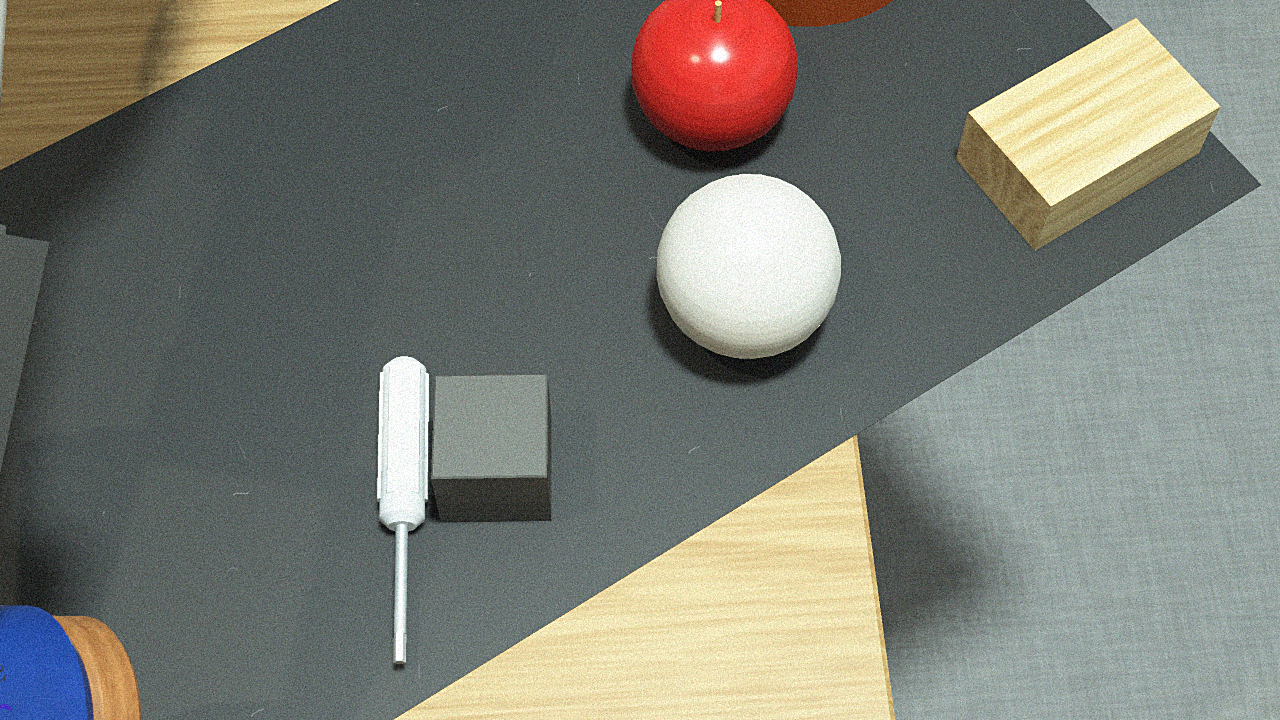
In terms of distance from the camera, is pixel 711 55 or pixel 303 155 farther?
pixel 303 155

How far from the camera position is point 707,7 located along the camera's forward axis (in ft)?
2.36

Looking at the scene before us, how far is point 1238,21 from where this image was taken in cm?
156.8

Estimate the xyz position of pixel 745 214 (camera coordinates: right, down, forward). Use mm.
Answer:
(37, -50, 668)

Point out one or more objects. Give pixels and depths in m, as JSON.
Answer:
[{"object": "block", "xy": [1085, 132], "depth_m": 0.725}]

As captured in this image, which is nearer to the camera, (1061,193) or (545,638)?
(545,638)

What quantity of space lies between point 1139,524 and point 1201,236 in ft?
0.82

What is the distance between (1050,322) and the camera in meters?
1.44

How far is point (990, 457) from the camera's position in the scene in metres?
1.39

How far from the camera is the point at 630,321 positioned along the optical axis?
725 mm

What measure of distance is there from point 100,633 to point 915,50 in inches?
16.13

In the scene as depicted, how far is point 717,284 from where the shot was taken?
2.189ft

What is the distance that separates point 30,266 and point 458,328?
259 mm

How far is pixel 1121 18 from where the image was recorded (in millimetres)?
1569

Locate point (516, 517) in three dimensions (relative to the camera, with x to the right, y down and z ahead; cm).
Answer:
(-4.4, 5.6, 68.3)

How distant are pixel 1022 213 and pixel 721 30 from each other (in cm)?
13.4

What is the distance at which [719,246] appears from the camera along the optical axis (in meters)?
0.67
